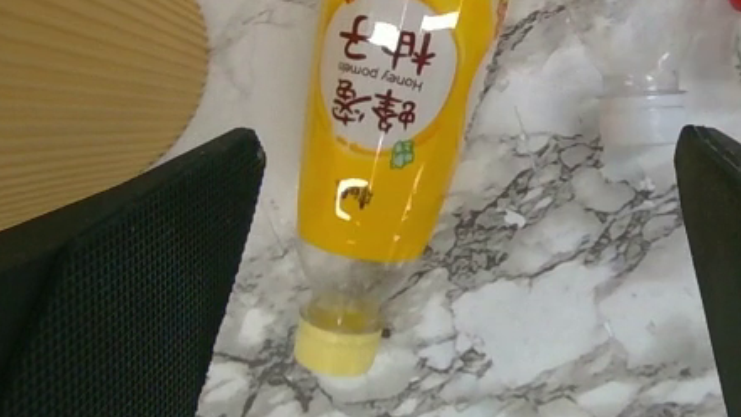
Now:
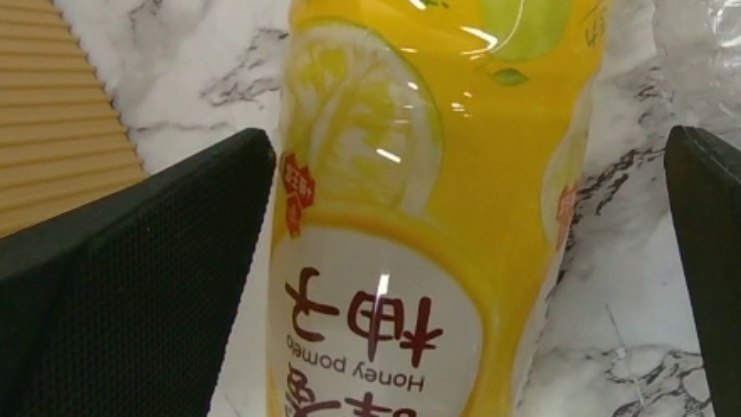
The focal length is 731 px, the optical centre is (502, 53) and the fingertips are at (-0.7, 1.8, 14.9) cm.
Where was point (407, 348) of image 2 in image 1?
[415, 63]
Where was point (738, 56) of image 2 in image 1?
out of view
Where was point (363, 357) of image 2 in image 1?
[389, 67]
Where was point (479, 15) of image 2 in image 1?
out of view
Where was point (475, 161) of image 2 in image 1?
out of view
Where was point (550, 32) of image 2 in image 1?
out of view
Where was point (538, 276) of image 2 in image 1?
[486, 43]
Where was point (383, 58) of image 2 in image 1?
out of view
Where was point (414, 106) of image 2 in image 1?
out of view
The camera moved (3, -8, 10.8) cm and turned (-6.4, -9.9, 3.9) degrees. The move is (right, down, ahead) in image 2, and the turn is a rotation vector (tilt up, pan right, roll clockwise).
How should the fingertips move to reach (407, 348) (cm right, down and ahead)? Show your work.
Same point in image 1: (415, 63)
Lens distortion: small
With the camera's turn undone = (415, 63) rotated by (6.4, 9.9, -3.9) degrees = (540, -17)
Disparity in y = -17 - 348 = -365 px
Pixels from centre = -17 - 53 = -70 px
Depth = (focal length * move down - pixels from centre * move ahead) / disparity = (731 * (-8) - (-70) * 10.8) / (-365) = (-5848 - (-756)) / (-365) = -5092 / (-365) = 14.0 cm
Right of the camera = (x - centre x) * depth / focal length = (407 - 502) * 14.0 / 731 = -1.8 cm
Down from the camera = (y - centre y) * depth / focal length = (348 - 53) * 14.0 / 731 = 5.6 cm
Offset = (right, down, depth) - fingertips = (-1.8, 5.6, 14.0) - (-0.7, 1.8, 14.9) = (-1.1, 3.8, -0.9) cm
Is that point where the fingertips would close? maybe
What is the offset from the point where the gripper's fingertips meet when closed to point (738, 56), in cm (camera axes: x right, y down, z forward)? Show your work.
Same point in image 1: out of view, so can't triangulate
Estimated depth ~ 17.4 cm
Right of the camera = (x - centre x) * depth / focal length = (738 - 502) * 17.4 / 731 = 5.6 cm
Down from the camera = (y - centre y) * depth / focal length = (56 - 53) * 17.4 / 731 = 0.1 cm
Offset = (right, down, depth) - fingertips = (5.6, 0.1, 17.4) - (-0.7, 1.8, 14.9) = (6.3, -1.7, 2.5) cm
Is that point where the fingertips would close? no
